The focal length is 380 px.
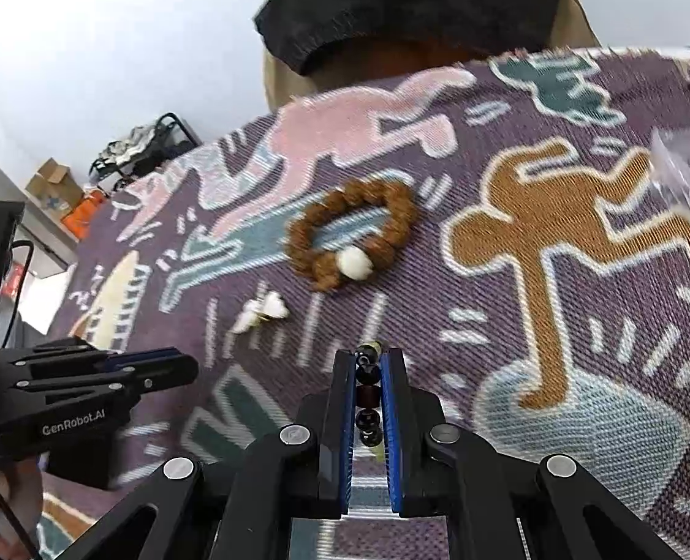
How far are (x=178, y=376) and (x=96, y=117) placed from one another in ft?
7.071

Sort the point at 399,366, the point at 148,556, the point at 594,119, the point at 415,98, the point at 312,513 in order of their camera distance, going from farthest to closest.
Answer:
the point at 415,98, the point at 594,119, the point at 399,366, the point at 312,513, the point at 148,556

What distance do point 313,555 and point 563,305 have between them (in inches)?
7.34

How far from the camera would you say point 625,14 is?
2.586 ft

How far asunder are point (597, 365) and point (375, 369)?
0.392 ft

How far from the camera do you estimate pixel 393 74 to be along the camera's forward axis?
53.5cm

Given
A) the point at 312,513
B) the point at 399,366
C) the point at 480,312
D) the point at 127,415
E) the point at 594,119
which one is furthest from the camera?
the point at 594,119

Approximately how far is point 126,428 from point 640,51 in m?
0.622

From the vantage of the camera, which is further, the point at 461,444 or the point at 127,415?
the point at 127,415

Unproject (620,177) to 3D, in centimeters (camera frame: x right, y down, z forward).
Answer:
(18.3, -6.7, 19.6)

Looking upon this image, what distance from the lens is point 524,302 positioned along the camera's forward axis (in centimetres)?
18.9

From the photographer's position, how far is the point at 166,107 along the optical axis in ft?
5.370

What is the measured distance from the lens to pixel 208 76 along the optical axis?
151.1cm

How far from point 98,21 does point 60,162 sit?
1.099 meters

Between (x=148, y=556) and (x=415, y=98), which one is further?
(x=415, y=98)

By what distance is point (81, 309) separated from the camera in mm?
386

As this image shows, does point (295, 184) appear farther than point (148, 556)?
Yes

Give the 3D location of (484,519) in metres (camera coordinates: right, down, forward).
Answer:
(0.023, 0.042, 0.053)

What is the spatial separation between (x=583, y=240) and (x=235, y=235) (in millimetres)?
276

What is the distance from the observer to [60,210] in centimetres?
204.9

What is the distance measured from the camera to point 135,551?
4.9cm

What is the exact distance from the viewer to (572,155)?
8.93 inches

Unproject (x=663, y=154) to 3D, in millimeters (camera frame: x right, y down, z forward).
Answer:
(184, -72, 152)
